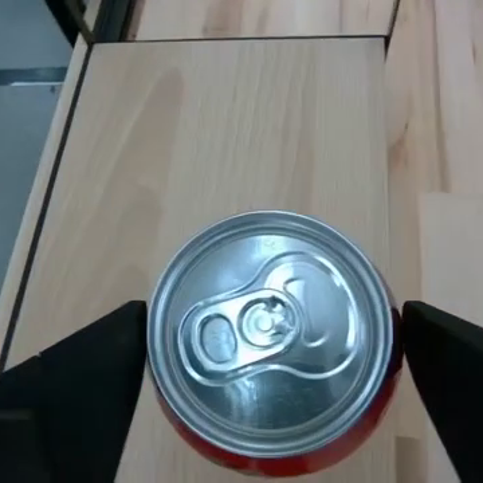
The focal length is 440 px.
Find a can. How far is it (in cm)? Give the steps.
Location: (275, 354)
Edge pixels: (149, 352), (395, 335)
Apparent size = √((395 - 149)² + (352 - 335)²) = 247 px
Real size ≈ 5.3 cm
Depth = focal length × real size / apparent size = 440 × 5.3 / 247 = 9.4 cm
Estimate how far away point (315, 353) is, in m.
0.09
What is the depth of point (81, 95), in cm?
29.8
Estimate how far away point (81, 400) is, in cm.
6.9
